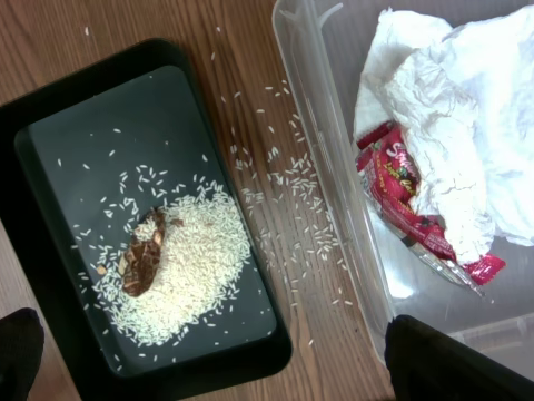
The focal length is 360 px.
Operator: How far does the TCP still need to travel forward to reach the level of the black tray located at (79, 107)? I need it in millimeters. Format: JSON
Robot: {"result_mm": 236}
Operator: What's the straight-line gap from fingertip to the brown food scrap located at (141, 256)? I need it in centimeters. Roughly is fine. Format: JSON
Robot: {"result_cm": 21}
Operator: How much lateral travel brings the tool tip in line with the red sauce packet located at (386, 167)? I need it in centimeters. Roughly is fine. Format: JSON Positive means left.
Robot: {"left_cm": -12}
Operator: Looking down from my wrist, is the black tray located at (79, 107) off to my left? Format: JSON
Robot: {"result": true}
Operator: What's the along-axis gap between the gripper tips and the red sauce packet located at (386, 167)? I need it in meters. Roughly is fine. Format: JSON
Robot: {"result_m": 0.18}
